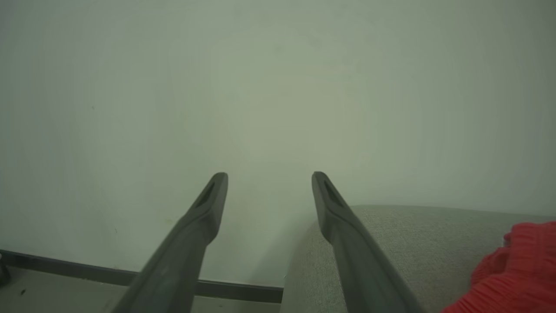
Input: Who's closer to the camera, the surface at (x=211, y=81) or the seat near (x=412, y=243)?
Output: The seat near (x=412, y=243).
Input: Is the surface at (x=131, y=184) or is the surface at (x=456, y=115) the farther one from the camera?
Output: The surface at (x=131, y=184).
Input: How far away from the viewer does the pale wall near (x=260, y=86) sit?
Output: Approximately 324 millimetres.
